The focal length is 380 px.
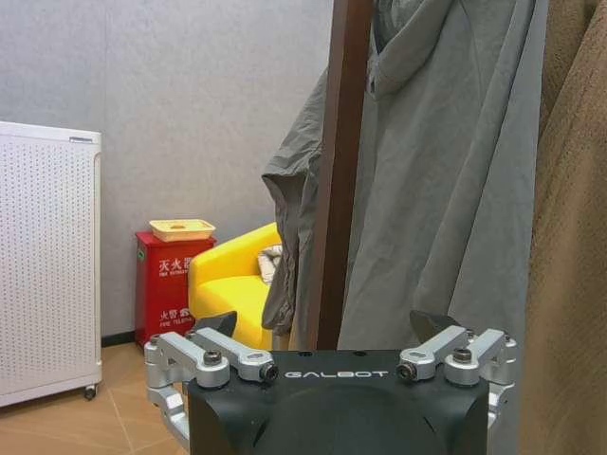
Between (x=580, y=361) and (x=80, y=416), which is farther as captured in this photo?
(x=80, y=416)

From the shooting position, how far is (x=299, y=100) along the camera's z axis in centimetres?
226.9

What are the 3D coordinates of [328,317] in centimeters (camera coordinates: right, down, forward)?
(2.8, 10.2, 45.4)

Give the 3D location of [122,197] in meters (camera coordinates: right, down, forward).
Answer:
(-0.886, -0.173, 1.809)

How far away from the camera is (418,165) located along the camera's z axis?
0.361m

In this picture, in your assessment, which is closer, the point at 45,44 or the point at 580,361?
the point at 580,361

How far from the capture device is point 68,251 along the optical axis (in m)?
1.367

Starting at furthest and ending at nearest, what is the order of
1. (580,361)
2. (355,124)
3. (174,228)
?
(174,228), (355,124), (580,361)

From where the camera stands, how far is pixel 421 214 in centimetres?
35.6

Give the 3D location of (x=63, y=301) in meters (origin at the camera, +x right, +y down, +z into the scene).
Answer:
(-0.903, 0.257, 1.383)

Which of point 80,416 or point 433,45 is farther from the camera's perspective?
point 80,416

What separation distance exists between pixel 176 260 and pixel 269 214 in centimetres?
66.7

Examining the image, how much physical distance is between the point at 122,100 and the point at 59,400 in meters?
1.307

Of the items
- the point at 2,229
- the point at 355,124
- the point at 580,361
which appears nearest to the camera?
the point at 580,361

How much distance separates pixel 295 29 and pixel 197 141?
2.958 ft

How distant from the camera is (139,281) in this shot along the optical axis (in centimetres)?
183.6

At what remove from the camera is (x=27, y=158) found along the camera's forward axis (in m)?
1.242

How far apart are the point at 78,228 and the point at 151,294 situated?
525mm

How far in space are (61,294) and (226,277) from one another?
711 millimetres

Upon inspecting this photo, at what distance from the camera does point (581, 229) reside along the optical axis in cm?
29.3

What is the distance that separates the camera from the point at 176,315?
1869 millimetres

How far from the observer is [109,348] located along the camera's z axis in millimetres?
1852

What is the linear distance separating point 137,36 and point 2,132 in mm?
798
